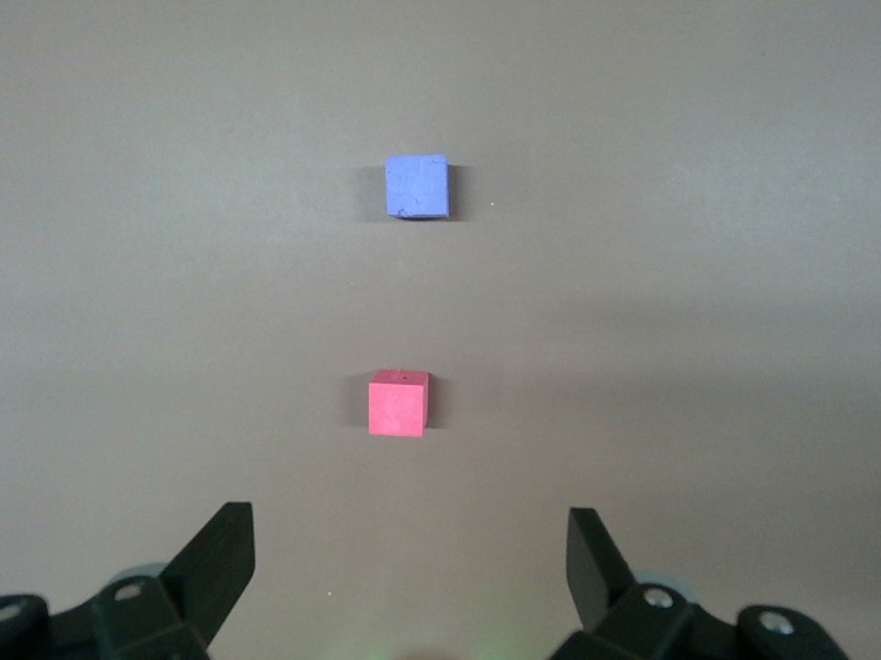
(1) Distance, please: fingertips to the small matte pinkish-red foam-like cube. Roughly is fine. Reply in plain English.
Solution: My estimate: 16 inches.
